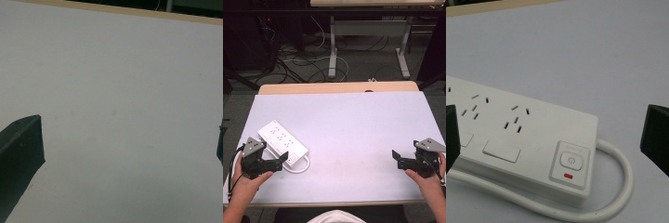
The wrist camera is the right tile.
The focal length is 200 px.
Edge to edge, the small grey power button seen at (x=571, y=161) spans 1.8cm.
